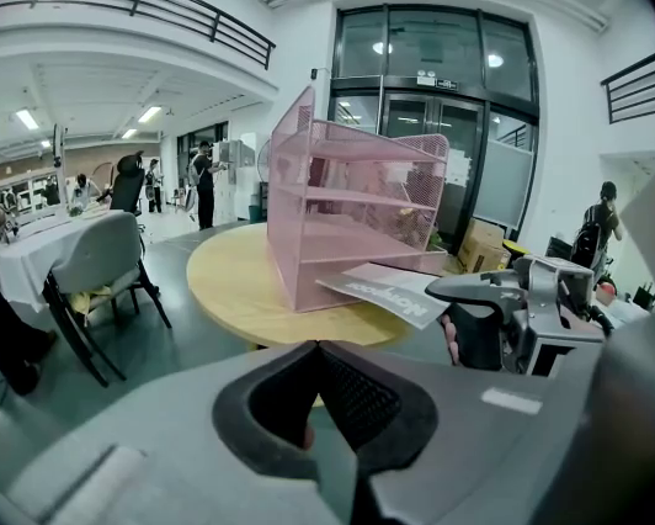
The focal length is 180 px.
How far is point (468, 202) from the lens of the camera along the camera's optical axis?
2.45 metres

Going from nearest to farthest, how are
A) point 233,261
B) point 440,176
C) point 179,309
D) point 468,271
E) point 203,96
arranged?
1. point 440,176
2. point 233,261
3. point 179,309
4. point 468,271
5. point 203,96

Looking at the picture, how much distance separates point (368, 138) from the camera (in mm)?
191

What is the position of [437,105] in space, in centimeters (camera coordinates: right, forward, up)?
(174.2, 209.8, 237.9)

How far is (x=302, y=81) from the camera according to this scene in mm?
2426

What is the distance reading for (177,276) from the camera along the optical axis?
4.690 ft

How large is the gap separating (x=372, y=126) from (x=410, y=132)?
2.094ft

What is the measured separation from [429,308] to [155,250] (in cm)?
291.0

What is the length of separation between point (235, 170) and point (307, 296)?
3825mm

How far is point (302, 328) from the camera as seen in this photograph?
22.2 centimetres

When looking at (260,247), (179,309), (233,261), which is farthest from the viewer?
(179,309)

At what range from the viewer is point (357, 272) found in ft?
0.83

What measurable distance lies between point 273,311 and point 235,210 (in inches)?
150.29

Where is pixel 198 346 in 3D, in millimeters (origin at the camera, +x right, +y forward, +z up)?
(-704, 852, -479)

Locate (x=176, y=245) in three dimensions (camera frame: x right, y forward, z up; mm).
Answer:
(-2041, 2068, 209)

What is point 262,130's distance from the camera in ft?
9.98

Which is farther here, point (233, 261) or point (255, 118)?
point (255, 118)

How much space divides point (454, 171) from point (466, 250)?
1219 millimetres

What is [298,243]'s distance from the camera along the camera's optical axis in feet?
0.69

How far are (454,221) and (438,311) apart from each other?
10.464ft

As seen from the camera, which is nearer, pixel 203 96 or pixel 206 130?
pixel 203 96

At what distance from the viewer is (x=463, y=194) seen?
2441 millimetres

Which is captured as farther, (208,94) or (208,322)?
(208,94)
